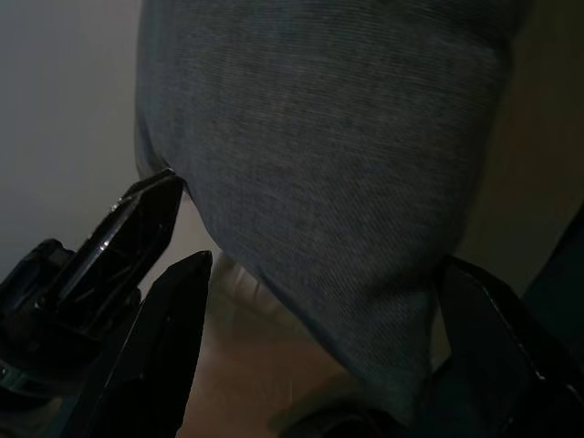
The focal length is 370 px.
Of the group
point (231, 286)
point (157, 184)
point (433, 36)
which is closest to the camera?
point (433, 36)

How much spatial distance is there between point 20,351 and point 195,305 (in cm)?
12.0

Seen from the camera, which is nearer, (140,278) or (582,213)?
(140,278)

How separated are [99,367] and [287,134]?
6.6cm

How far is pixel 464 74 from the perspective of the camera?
0.271 ft

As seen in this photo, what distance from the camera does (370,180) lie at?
0.084 m

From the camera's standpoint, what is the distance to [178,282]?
8.6cm

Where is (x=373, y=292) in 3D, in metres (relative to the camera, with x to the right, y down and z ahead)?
(0.021, 0.021, 0.094)

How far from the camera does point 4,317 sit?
163mm

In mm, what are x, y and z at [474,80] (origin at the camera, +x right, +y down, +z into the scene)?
(41, -30, 83)

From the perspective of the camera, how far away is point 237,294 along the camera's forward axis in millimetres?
276

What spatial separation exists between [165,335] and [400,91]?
73mm

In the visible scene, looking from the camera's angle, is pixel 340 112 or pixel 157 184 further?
pixel 157 184

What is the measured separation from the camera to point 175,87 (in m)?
0.125

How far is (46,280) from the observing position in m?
0.170

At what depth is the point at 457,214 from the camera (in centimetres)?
9.0

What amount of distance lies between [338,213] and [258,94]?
0.042 meters

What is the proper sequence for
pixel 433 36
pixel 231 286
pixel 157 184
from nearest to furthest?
pixel 433 36, pixel 157 184, pixel 231 286

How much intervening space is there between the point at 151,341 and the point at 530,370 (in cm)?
6.9

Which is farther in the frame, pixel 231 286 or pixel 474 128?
pixel 231 286

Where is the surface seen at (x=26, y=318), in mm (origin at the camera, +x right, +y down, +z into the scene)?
(-114, 46, 158)

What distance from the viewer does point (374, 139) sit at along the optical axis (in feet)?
0.270

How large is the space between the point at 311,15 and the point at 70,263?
0.438 ft
